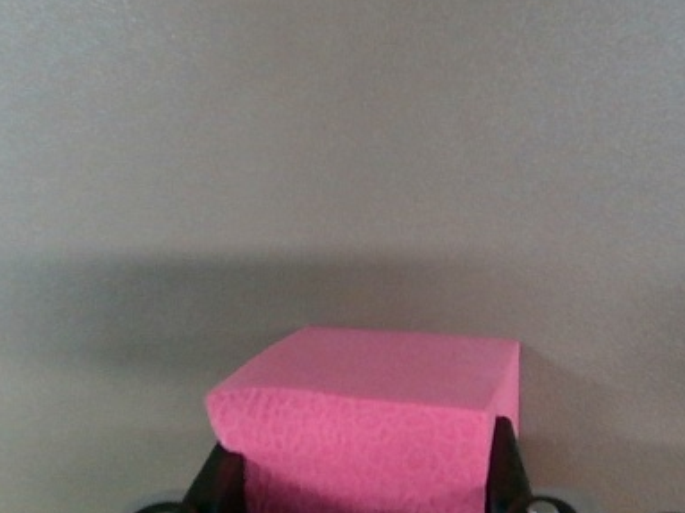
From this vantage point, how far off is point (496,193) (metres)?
0.174 m
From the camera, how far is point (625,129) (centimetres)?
16.1 cm
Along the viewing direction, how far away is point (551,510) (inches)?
4.5 in
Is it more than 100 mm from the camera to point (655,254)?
yes
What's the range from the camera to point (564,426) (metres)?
0.178 m
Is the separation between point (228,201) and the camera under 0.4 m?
yes
